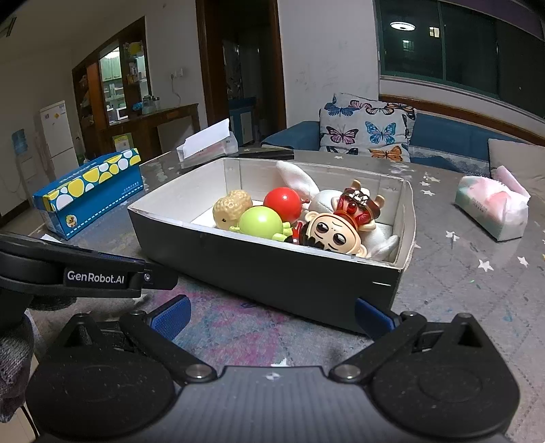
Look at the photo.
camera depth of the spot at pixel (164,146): 9.1 ft
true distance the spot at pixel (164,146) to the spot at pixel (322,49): 7.0 ft
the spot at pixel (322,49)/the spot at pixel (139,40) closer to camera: the spot at pixel (322,49)
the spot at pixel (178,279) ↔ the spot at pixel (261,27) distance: 13.4 ft
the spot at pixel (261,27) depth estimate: 9.3 ft
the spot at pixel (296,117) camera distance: 6.6 ft
